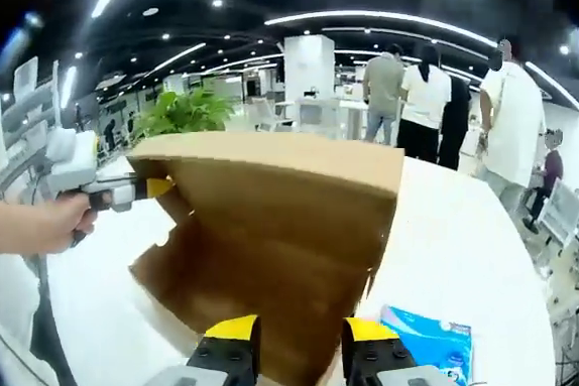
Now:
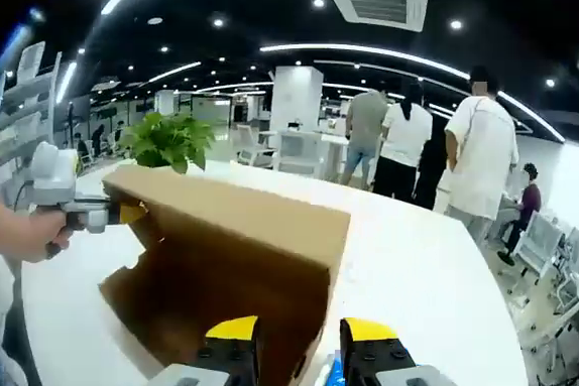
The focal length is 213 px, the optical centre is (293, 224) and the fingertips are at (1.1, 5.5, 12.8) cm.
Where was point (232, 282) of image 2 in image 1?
[269, 247]
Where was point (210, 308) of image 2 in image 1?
[247, 277]
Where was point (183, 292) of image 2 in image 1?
[218, 261]
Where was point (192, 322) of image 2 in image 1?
[228, 289]
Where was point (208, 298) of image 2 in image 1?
[244, 265]
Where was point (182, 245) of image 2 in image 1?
[213, 216]
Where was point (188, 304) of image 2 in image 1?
[223, 274]
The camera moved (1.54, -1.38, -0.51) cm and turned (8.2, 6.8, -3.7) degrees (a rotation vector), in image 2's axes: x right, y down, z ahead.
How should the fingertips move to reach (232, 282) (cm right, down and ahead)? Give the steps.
In image 1: (269, 247)
Lens distortion: small
Corrected for the turn = (269, 247) rotated by (-8.2, -6.8, 3.7) degrees = (239, 277)
Parallax in x = 239 - 232 = 7 px, too small to triangulate
Depth by eye ≈ 30.7 cm
Right of the camera ≈ -9.4 cm
Down from the camera ≈ 8.9 cm
From the fingertips = (right, down, depth) - fingertips = (-9.4, 8.9, 30.7) - (1.1, 5.5, 12.8) = (-10.5, 3.4, 17.9) cm
If I closed now, would that point be between the fingertips? no
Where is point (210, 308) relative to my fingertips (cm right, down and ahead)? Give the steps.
In image 1: (247, 277)
Lens distortion: too large to triangulate
Depth by eye ≈ 28.9 cm
Right of the camera ≈ -12.8 cm
Down from the camera ≈ 12.9 cm
From the fingertips = (right, down, depth) - fingertips = (-12.8, 12.9, 28.9) - (1.1, 5.5, 12.8) = (-13.9, 7.4, 16.1) cm
If I closed now, would that point be between the fingertips? no
